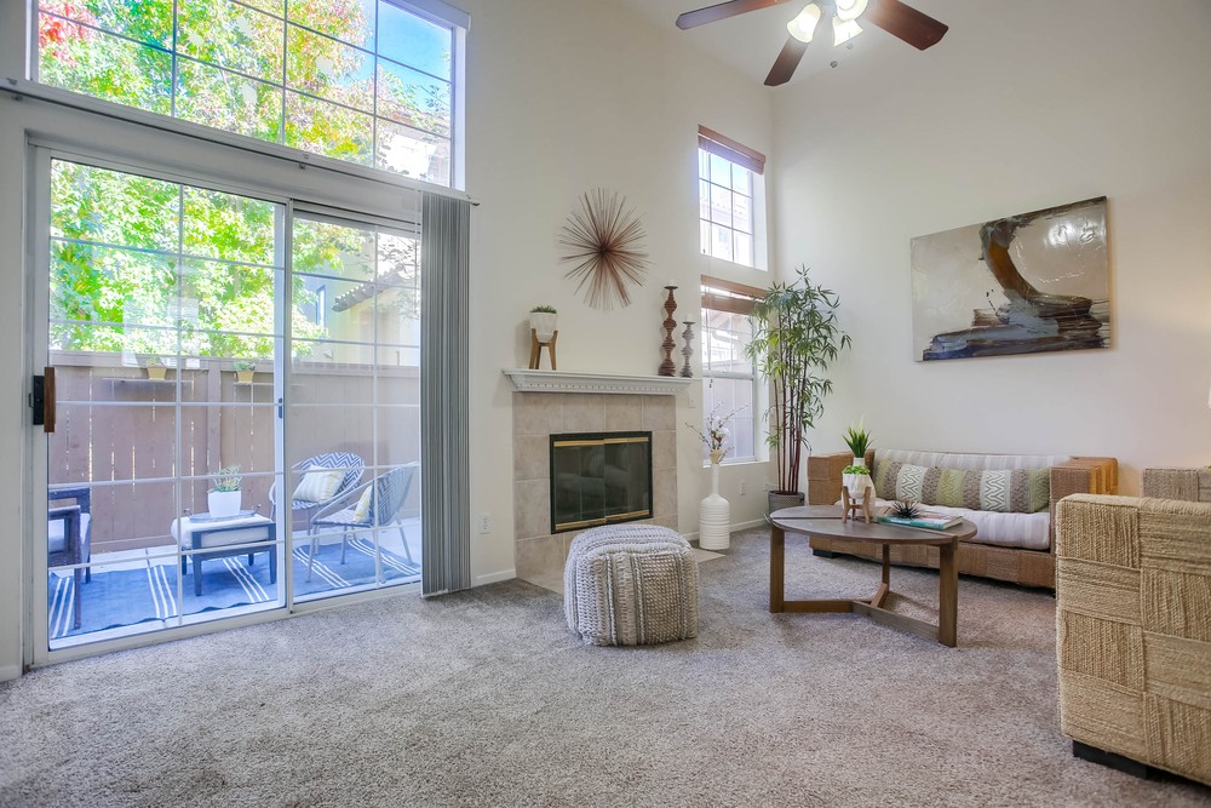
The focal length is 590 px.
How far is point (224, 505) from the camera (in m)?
2.89
